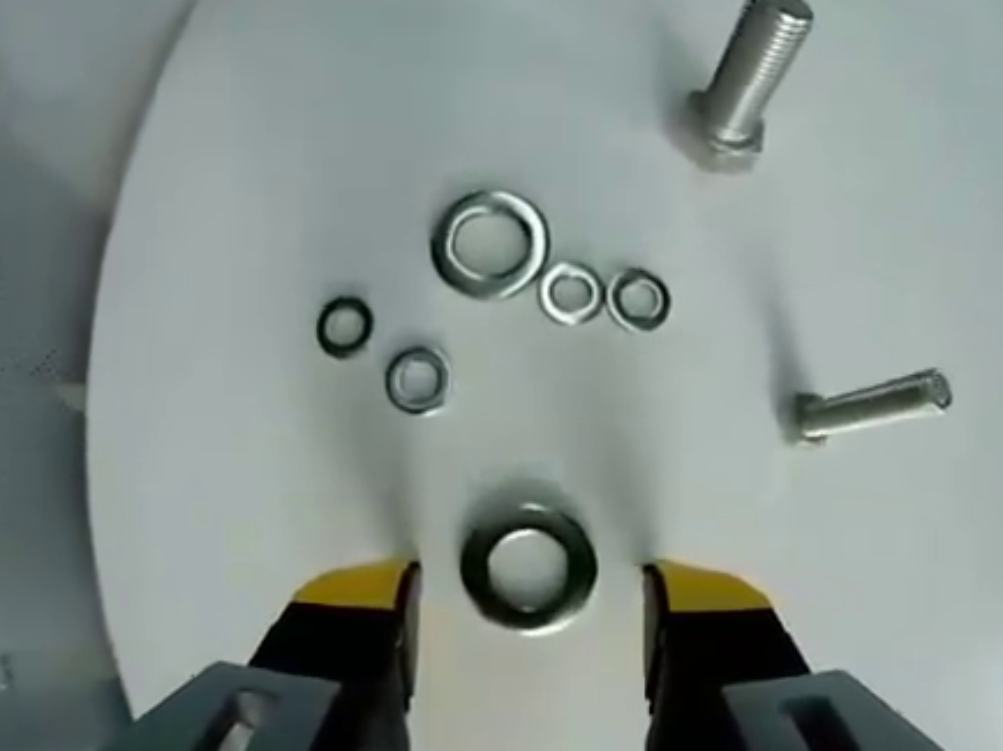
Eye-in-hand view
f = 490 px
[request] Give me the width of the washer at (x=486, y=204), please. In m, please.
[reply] Approximately 0.035 metres
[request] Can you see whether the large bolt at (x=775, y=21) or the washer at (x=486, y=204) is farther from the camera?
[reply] The washer
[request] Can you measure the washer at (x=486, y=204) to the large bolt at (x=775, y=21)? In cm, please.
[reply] Approximately 10.0 centimetres
